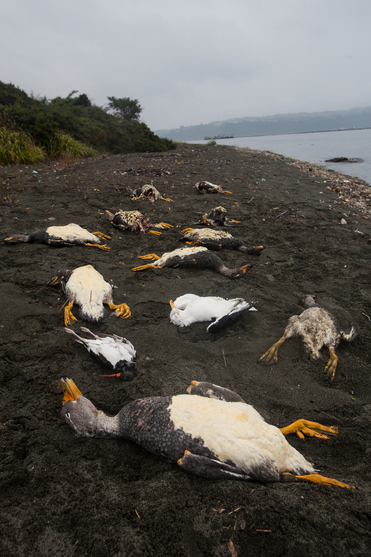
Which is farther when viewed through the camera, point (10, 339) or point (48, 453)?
point (10, 339)

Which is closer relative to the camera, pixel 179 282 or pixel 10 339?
pixel 10 339

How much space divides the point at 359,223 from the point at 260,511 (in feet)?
20.4

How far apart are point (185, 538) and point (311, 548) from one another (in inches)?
22.9

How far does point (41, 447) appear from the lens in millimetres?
1638

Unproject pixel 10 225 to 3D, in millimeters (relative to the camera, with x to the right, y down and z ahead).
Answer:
(-3456, -1042, 4953)

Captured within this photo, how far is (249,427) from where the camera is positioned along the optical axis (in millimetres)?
1631

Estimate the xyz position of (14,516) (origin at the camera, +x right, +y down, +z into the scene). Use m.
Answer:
(-0.88, 1.22, 1.29)

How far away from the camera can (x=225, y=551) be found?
115cm

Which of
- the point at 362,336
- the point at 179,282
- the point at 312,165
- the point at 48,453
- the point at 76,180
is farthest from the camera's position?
the point at 312,165

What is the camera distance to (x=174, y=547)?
1189 mm

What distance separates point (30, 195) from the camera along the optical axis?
6570 mm

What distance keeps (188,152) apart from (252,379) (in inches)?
583

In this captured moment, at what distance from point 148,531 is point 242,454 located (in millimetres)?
627

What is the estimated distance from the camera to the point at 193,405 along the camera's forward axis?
1705 millimetres

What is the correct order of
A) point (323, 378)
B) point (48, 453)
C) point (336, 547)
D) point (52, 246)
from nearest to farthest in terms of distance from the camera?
point (336, 547) → point (48, 453) → point (323, 378) → point (52, 246)

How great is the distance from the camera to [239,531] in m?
1.22

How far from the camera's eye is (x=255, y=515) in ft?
4.20

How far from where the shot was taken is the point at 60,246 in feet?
14.1

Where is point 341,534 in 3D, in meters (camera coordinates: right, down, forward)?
(0.73, 1.20, 1.18)

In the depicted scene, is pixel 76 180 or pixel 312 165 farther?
pixel 312 165

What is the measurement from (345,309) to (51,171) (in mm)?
10146

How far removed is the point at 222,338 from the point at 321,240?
347 cm
